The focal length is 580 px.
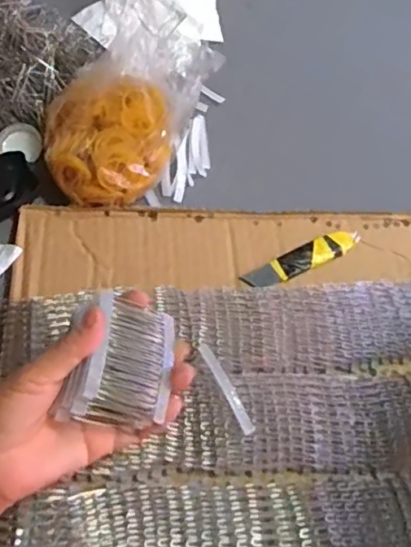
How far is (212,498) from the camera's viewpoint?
420 mm

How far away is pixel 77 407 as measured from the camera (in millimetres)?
337

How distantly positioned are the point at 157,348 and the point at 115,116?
23.1cm

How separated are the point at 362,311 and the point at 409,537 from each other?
5.89 inches

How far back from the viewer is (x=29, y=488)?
0.338 metres

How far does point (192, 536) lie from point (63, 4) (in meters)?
0.550

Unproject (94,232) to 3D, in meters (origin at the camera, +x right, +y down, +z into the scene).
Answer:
(-0.095, -0.036, 0.493)

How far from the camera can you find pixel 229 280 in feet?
1.619

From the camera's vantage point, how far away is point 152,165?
497 millimetres

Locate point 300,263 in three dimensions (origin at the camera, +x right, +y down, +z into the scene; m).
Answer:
(0.079, -0.011, 0.505)

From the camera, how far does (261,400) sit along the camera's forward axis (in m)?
0.439

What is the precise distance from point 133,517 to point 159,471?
0.032 m

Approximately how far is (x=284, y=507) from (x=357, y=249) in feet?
0.716

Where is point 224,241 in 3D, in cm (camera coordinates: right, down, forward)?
(1.5, -2.9, 50.8)

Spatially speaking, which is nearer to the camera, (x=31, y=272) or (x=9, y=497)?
(x=9, y=497)

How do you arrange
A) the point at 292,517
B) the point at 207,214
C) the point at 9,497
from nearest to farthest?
1. the point at 9,497
2. the point at 292,517
3. the point at 207,214

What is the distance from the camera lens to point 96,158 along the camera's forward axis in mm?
478

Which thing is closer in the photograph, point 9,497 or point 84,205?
point 9,497

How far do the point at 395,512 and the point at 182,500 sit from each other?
0.139m

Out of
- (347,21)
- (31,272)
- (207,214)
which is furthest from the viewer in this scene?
(347,21)

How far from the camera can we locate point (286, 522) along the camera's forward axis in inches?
16.24

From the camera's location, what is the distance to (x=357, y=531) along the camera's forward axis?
0.411 m

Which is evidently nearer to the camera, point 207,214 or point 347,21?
point 207,214
